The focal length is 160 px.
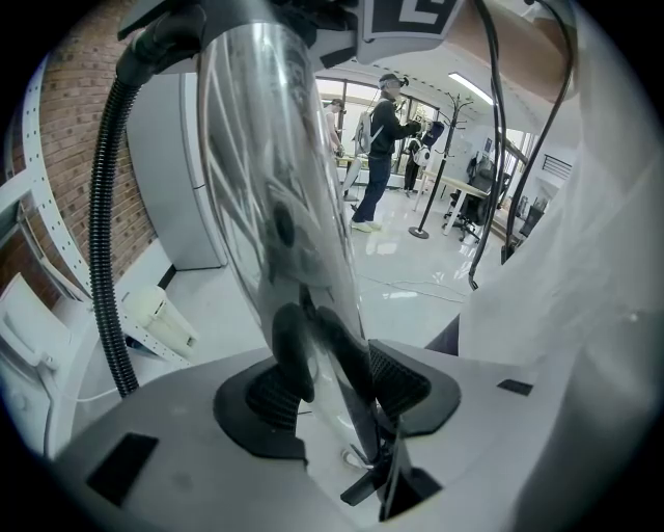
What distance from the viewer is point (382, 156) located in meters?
1.38

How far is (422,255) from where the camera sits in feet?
4.87

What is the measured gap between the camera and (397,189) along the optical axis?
332.2 cm

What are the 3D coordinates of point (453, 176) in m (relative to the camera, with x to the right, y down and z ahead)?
(2.889, -2.135, 3.003)

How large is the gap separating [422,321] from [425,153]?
3.02 meters

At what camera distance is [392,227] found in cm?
190.3

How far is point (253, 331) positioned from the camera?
0.80 metres

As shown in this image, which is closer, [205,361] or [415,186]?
[205,361]

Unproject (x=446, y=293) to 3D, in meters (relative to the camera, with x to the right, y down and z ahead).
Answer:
(0.900, 0.242, 1.107)

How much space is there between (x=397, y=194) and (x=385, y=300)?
2.89 meters

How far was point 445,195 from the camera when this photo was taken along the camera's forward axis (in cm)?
324.2

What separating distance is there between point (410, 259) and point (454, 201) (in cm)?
150.3

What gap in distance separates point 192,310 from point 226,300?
0.27 metres

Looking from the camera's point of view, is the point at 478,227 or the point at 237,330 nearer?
the point at 237,330

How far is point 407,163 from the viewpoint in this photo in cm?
262.3

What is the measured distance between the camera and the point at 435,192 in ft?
4.92

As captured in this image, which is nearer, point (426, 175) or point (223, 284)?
point (223, 284)
